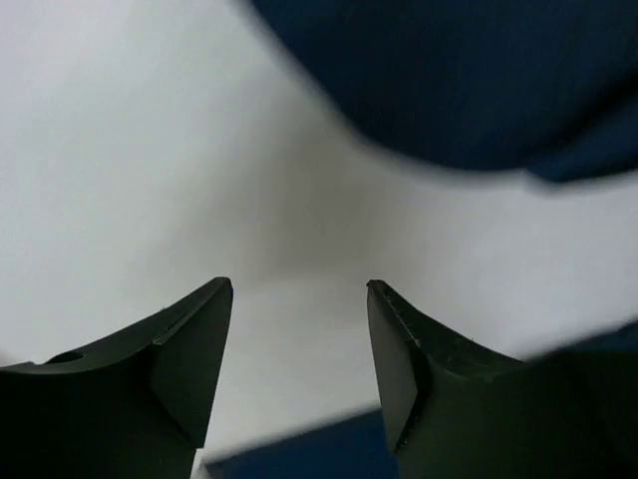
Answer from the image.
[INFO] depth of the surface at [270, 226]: 8 inches
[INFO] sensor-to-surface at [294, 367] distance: 11 inches
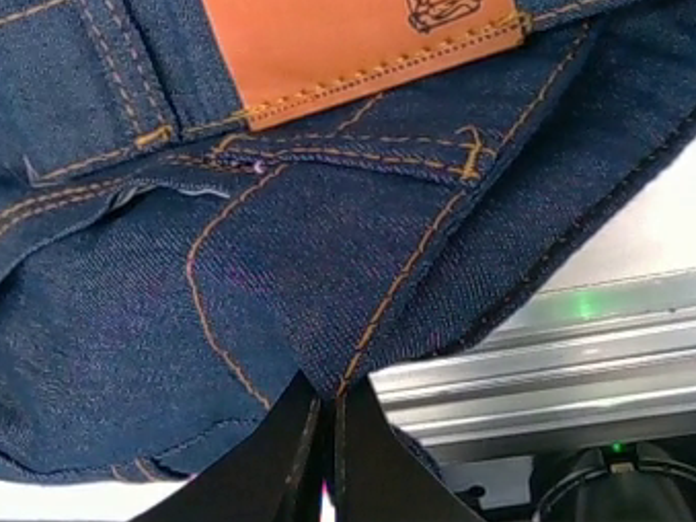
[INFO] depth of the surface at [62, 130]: 8 inches
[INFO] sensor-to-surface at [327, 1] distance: 7 inches
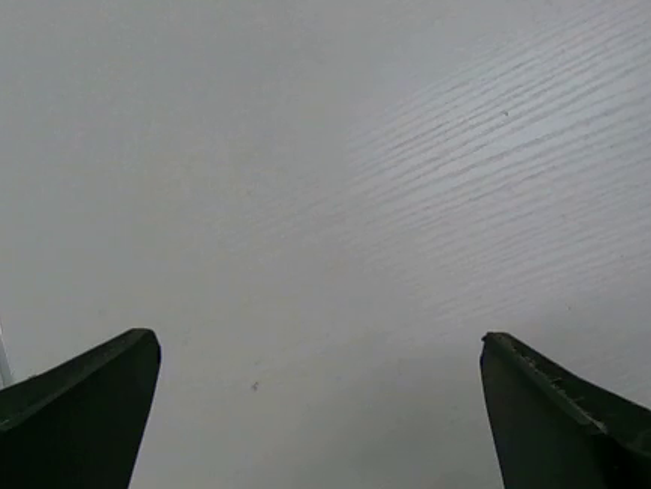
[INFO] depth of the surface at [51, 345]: 14 inches
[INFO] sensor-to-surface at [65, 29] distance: 15 inches
